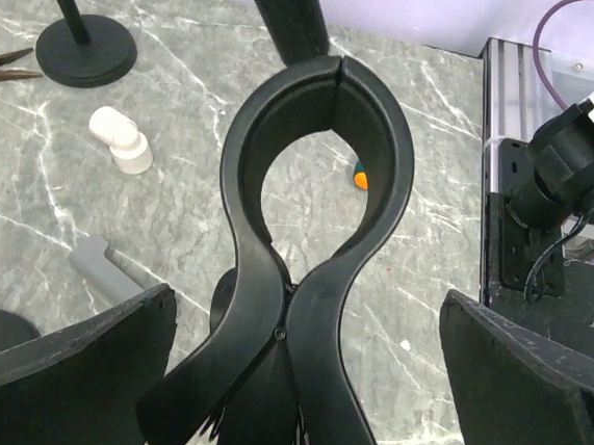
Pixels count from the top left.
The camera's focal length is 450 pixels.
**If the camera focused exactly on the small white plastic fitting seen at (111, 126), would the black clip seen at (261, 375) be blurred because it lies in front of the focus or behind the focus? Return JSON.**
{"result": "in front of the focus"}

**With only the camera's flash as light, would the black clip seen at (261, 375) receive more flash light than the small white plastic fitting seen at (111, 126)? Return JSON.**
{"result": "yes"}

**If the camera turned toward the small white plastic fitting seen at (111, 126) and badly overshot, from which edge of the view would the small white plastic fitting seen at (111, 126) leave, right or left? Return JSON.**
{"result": "right"}

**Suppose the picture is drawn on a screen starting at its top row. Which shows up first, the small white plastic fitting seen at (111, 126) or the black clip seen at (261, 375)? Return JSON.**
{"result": "the small white plastic fitting"}

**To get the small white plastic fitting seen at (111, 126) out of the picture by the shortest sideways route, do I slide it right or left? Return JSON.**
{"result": "left"}

